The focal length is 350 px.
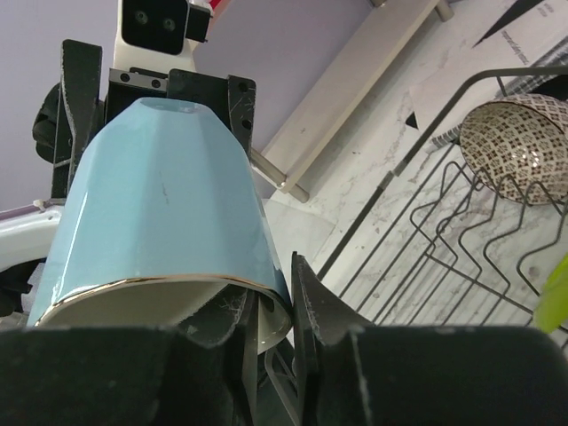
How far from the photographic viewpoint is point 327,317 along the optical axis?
0.268ft

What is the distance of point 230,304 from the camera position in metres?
0.09

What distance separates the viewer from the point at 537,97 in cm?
30.1

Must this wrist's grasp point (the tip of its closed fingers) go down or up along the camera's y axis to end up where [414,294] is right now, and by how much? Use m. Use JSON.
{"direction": "down", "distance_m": 0.077}

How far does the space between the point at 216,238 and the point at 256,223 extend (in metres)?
0.02

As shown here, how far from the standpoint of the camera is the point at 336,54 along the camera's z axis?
829 millimetres

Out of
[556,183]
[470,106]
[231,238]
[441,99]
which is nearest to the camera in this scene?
[231,238]

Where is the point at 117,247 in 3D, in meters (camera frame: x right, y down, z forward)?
(-0.047, 0.009, 0.098)

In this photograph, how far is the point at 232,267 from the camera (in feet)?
0.34

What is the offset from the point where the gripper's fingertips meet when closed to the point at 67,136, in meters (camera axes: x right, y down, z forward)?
(-0.124, -0.066, 0.052)

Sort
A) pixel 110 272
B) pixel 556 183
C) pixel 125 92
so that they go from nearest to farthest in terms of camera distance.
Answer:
pixel 110 272
pixel 125 92
pixel 556 183

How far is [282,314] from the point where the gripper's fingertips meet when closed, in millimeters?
30

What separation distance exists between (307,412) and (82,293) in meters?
0.07

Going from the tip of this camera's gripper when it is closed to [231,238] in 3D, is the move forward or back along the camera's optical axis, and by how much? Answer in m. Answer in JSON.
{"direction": "back", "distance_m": 0.036}

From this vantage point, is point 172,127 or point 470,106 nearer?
point 172,127

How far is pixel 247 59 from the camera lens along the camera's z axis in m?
0.76

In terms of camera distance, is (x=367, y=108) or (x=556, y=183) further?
(x=367, y=108)

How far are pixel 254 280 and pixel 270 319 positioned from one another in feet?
0.09

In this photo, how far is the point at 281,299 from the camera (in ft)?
0.38

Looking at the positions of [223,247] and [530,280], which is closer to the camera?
[223,247]

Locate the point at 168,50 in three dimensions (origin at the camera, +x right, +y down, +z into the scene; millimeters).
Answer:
(-79, -113, 238)

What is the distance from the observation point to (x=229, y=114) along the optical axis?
0.23 m

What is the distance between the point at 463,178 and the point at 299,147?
1.094 ft

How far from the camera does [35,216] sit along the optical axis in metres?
0.37

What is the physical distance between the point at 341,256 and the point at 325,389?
0.50 metres

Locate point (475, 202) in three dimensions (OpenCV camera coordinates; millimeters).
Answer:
(239, -14, 427)

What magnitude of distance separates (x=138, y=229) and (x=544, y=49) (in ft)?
1.91
